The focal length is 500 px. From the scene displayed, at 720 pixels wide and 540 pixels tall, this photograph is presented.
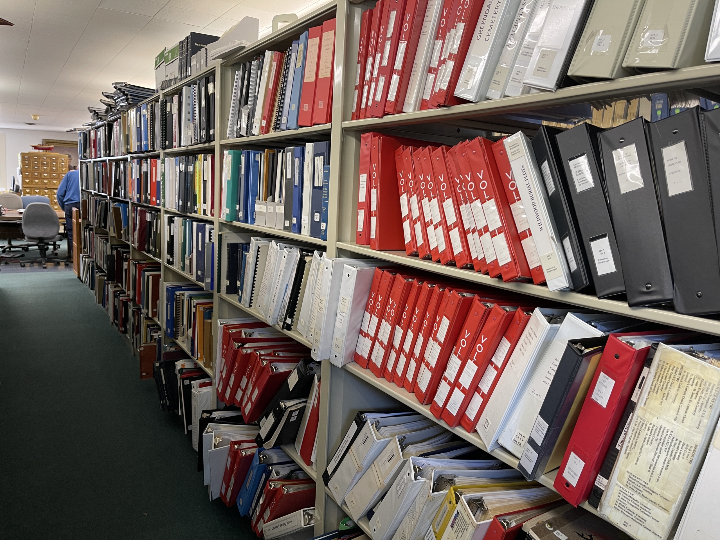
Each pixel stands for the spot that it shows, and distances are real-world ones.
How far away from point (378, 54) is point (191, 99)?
1777 millimetres

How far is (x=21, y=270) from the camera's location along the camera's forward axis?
24.4ft

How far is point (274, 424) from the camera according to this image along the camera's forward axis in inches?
74.2

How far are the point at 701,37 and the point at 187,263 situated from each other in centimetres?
273

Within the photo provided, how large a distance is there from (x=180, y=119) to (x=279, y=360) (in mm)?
1767

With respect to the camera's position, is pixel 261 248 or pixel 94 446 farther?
pixel 94 446

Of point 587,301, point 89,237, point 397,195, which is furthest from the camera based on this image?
point 89,237

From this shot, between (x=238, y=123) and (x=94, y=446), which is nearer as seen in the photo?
(x=238, y=123)

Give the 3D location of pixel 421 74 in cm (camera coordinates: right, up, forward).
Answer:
(15, 48, 122)

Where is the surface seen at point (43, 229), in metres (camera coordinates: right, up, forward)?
(-5.23, 0.66, 8.21)

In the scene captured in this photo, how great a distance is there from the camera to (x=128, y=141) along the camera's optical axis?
4.22 meters

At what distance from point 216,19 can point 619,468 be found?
468 centimetres

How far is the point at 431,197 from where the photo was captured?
1240 mm

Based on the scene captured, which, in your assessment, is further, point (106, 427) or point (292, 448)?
point (106, 427)

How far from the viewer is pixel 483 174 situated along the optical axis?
1.06m

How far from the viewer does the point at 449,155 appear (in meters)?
1.15

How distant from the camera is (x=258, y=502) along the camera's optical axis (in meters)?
1.96

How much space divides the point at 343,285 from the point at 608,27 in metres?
0.95

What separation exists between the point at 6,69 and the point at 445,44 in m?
7.89

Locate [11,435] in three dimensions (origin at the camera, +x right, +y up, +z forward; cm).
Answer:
(-191, -90, 272)

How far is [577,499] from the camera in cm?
86

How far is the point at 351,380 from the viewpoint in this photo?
1635 mm

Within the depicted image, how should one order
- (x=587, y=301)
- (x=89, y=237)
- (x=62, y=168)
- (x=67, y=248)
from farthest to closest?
(x=62, y=168) → (x=67, y=248) → (x=89, y=237) → (x=587, y=301)
